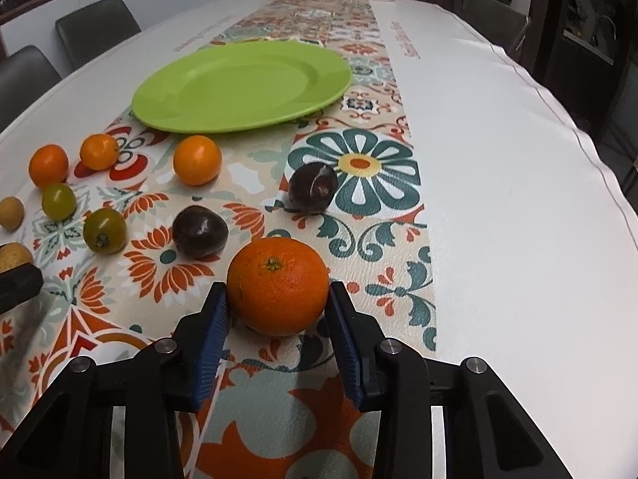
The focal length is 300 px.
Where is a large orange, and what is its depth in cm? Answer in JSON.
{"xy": [278, 285], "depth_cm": 9.9}
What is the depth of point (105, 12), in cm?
85.7
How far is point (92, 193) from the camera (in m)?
0.198
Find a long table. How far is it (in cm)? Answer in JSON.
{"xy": [515, 167], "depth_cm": 19.1}
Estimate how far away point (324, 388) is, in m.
0.106
